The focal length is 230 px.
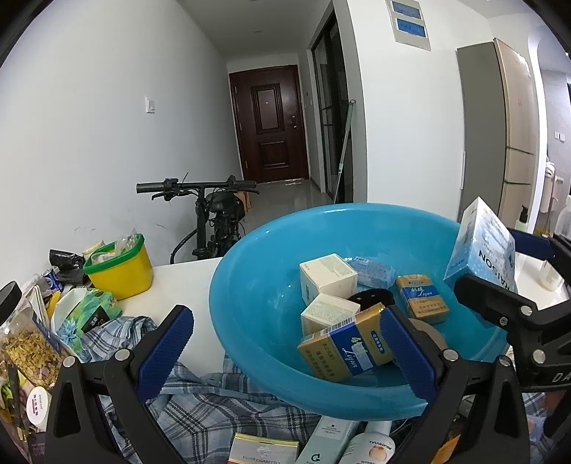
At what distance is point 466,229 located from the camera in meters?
0.119

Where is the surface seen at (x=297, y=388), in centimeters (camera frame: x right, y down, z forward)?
(0.7, 8.9, 10.7)

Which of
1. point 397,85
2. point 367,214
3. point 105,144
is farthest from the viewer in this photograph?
point 397,85

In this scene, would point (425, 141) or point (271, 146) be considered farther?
point (271, 146)

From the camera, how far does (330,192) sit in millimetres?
3056

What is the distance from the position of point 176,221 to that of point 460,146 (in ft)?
7.106

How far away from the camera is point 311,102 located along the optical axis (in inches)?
114.14

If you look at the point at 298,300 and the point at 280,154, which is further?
the point at 280,154

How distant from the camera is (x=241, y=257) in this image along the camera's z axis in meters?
0.271

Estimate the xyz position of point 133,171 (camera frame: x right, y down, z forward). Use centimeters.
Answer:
(-70.6, -29.0, 84.7)

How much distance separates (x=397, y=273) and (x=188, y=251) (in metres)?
1.355

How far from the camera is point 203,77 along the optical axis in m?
1.854

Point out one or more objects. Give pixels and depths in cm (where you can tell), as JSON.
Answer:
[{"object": "bicycle", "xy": [214, 214]}, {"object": "gold-and-blue cigarette pack", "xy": [346, 345], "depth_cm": 17.3}, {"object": "plaid cloth", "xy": [178, 404], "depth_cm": 15.4}, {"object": "big blue basin", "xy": [258, 287], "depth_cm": 27.4}]

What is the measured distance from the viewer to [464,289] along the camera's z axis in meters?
0.089

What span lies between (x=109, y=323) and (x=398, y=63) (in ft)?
6.059

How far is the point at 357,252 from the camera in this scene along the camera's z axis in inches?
14.20

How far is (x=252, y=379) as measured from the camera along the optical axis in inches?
4.81

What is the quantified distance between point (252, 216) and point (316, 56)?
2375 mm
